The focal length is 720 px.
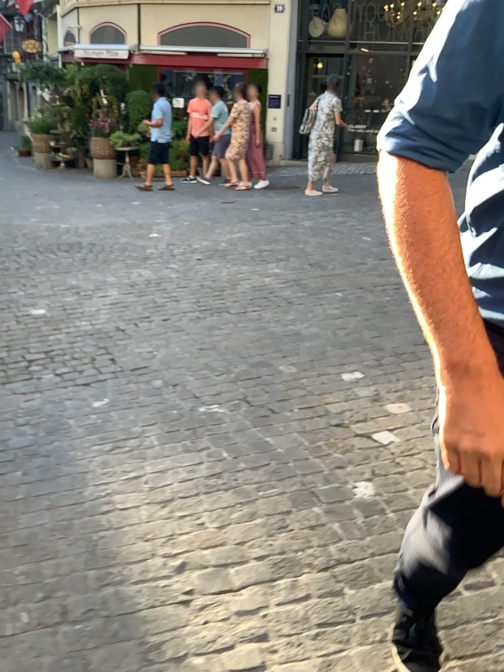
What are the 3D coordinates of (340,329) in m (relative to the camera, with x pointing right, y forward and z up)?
(0.53, 4.36, 0.04)

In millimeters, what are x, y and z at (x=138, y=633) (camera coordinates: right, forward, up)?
(-292, 1883, -762)

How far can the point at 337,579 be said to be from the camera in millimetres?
2101

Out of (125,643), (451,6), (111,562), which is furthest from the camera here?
(111,562)

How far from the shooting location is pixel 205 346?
13.4 ft

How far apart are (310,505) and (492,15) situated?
1895 millimetres

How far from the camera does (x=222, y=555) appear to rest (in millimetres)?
2203

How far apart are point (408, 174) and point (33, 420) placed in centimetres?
258

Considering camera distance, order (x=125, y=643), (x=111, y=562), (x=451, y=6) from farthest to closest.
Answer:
(x=111, y=562)
(x=125, y=643)
(x=451, y=6)

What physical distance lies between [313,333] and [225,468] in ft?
5.62

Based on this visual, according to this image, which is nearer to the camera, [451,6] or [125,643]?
[451,6]

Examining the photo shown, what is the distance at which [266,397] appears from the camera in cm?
339

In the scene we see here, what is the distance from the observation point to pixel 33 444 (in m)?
2.94

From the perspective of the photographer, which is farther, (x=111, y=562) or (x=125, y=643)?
(x=111, y=562)

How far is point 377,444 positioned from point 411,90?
215 centimetres

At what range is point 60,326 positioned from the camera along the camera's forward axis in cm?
453

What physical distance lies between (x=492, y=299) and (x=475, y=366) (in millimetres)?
167

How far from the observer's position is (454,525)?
4.02 ft

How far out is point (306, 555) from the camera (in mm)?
2209

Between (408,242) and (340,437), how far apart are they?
2105mm

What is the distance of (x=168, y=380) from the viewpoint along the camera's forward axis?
11.8 ft

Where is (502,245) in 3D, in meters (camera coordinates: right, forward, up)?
(0.34, 1.00, 0.12)
